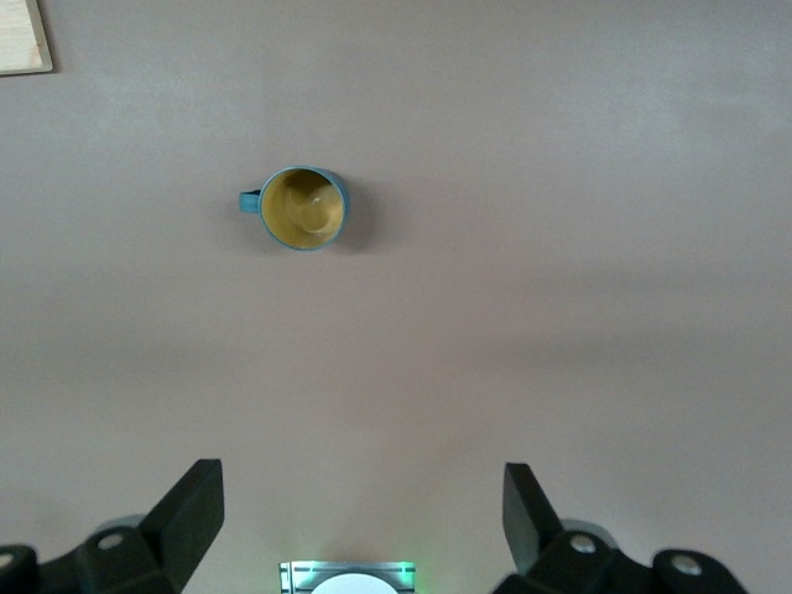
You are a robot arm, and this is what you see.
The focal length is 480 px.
Query: In this image, is the handle less than 81 cm from the tips of the fingers? Return a boolean.
Result: True
Query: How far in front of the tool tip does the cup sit along the gripper's axis, ignoring sideways offset?
Result: Approximately 40.2 cm.
Query: Can you confirm the cup lies to the right of the end effector? Return a boolean.
Result: False
